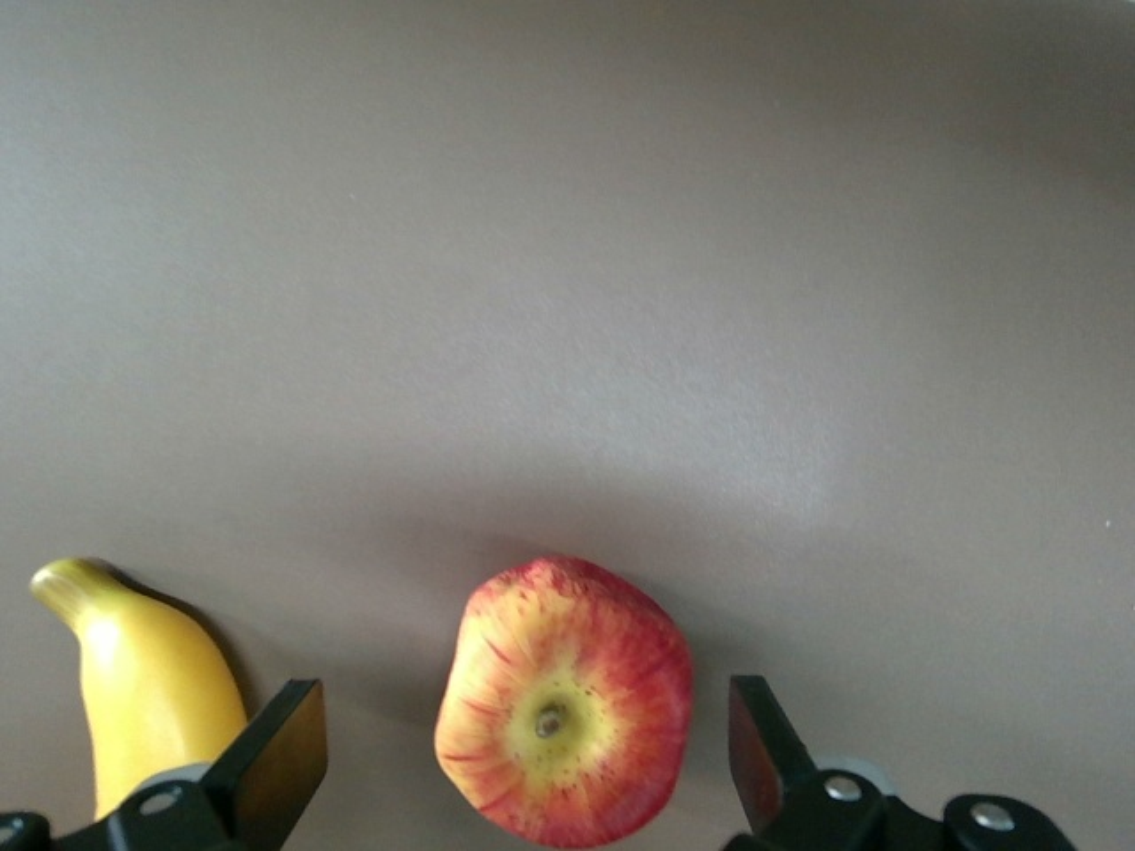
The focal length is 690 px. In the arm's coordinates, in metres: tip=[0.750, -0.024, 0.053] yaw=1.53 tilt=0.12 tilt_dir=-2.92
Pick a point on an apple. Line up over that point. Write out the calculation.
Apple: at (564, 701)
Spot straight below the gripper: (529, 692)
Error right in the image ~ 0.008 m
Error up in the image ~ -0.004 m
Image right, in the arm's axes = (cos(yaw), sin(yaw)) = (cos(1.53), sin(1.53)) = (0.041, 0.999)
Image up, in the arm's axes = (-sin(yaw), cos(yaw)) = (-0.999, 0.041)
Move = error right * image right + error up * image up = 0.008 * (0.041, 0.999) + (-0.004) * (-0.999, 0.041) = (0.004, 0.008) m
New position = tip + move = (0.750, -0.024) + (0.004, 0.008) = (0.754, -0.016) m
Length of the move = sqrt(0.004**2 + 0.008**2) = 0.009 m
Lined up already (within 0.02 m)? 0.009 < 0.02, so yes
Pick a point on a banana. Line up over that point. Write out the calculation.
Banana: at (142, 683)
Spot straight below the gripper: (529, 692)
Error right in the image ~ -0.119 m
Error up in the image ~ -0.009 m
Image right, in the arm's axes = (cos(yaw), sin(yaw)) = (cos(1.53), sin(1.53)) = (0.041, 0.999)
Image up, in the arm's axes = (-sin(yaw), cos(yaw)) = (-0.999, 0.041)
Move = error right * image right + error up * image up = -0.119 * (0.041, 0.999) + (-0.009) * (-0.999, 0.041) = (0.004, -0.119) m
New position = tip + move = (0.750, -0.024) + (0.004, -0.119) = (0.754, -0.143) m
Length of the move = sqrt(0.004**2 + (-0.119)**2) = 0.119 m
Lined up already (within 0.02 m)? 0.119 >= 0.02, so no
